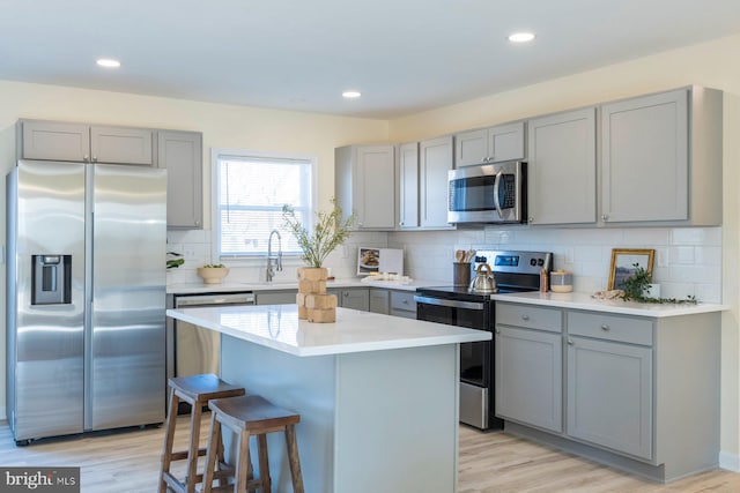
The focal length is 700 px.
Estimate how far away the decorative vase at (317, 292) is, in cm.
315.2
